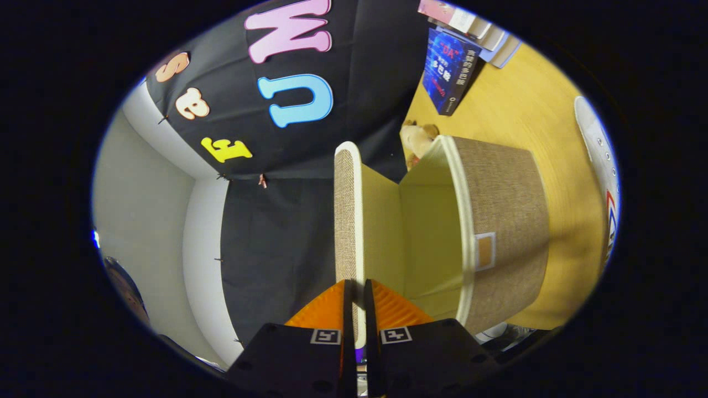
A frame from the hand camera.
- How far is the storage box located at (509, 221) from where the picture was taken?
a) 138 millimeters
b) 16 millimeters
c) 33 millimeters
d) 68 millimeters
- a)
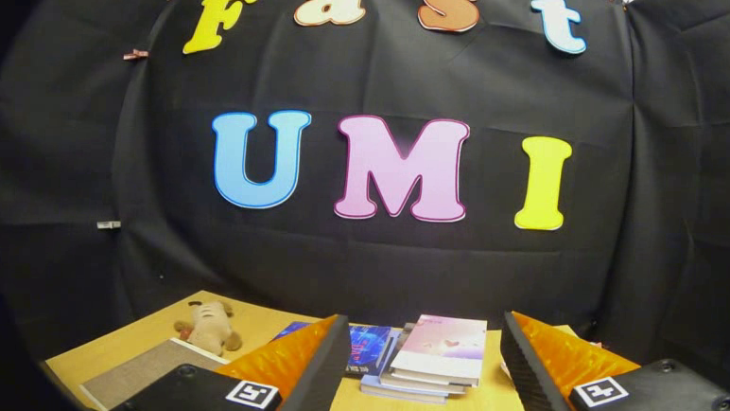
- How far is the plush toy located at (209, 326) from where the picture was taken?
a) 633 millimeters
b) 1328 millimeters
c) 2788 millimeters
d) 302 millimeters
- a)
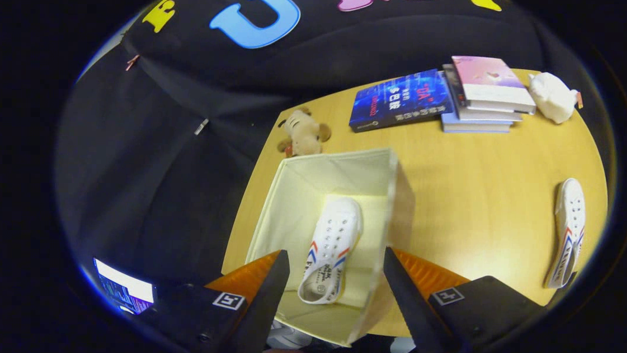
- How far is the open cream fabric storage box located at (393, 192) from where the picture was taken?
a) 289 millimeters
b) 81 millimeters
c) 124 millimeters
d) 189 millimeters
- d)
